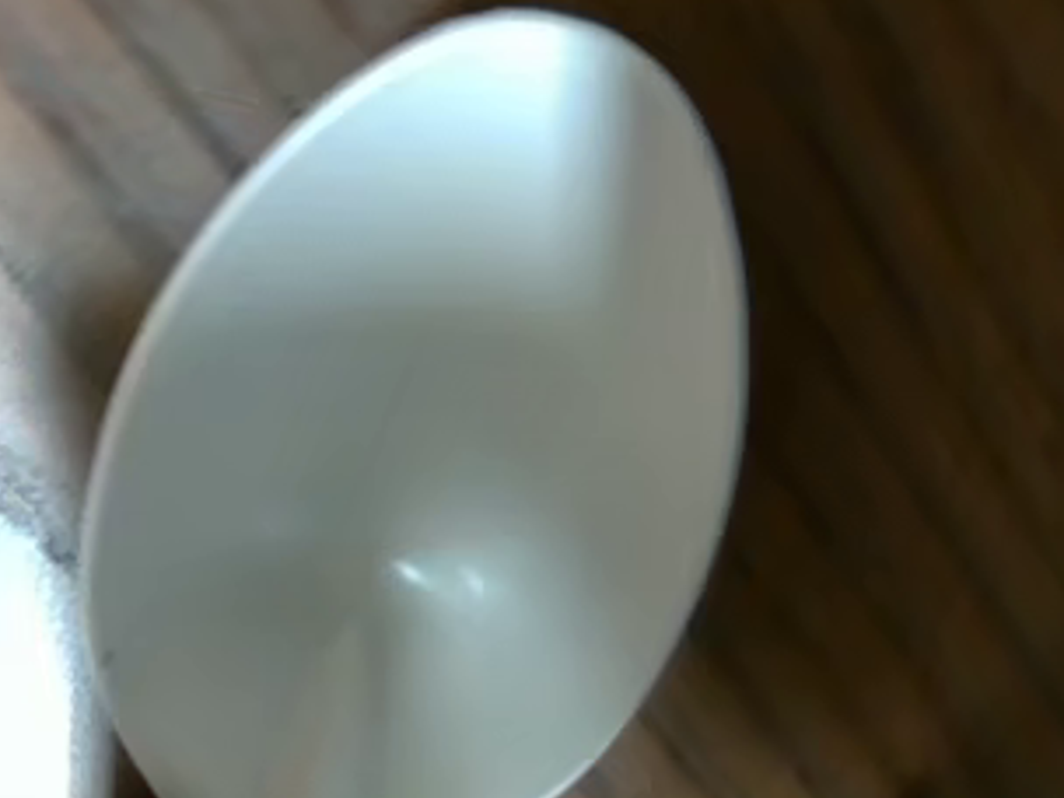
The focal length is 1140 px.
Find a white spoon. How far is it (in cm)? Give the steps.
Pixel: (407, 495)
Endpoints: (114, 402), (612, 734)
Apparent span = sqrt((612 - 114)^2 + (734 - 402)^2) = 599 px
Physical span ≈ 4.0 cm
Depth = focal length * physical span / apparent span = 1140 * 4.0 / 599 = 7.6 cm
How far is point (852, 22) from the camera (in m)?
0.07
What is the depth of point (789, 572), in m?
0.08
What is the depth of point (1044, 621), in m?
0.09
